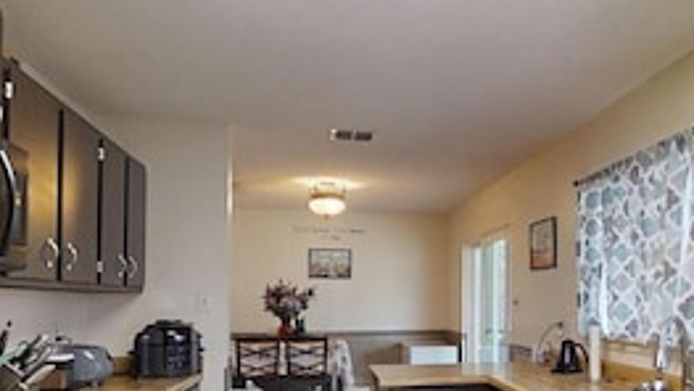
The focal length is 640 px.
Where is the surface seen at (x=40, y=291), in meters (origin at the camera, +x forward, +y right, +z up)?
(3.52, -1.45, -0.51)

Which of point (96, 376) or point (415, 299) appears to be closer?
point (96, 376)

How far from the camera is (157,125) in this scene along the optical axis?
417 centimetres

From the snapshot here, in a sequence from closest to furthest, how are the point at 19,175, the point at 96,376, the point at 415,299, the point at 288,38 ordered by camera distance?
the point at 19,175, the point at 288,38, the point at 96,376, the point at 415,299

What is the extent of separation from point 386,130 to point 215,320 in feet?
5.07

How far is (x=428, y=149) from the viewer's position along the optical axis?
4.53 metres

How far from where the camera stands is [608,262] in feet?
10.5

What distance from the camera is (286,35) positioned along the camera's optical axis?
9.01 ft

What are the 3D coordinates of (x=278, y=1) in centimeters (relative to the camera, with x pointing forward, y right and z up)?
(245, -20, 65)

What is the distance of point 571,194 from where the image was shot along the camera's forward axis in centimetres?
383

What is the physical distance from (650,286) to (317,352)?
355cm

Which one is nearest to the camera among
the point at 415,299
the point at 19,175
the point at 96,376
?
the point at 19,175

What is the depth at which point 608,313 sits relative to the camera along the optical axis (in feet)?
10.4

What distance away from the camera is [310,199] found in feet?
21.5

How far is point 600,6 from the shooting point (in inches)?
88.9

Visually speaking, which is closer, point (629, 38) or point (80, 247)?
point (629, 38)

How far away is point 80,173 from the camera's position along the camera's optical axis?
3071 mm

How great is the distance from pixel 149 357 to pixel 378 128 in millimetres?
1843

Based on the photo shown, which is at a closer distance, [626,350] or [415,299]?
[626,350]

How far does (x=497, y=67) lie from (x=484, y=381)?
5.39 feet

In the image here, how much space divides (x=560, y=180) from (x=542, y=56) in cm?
148

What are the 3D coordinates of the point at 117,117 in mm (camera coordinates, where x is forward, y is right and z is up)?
(4130, -1242, 402)

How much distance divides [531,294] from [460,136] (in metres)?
1.26
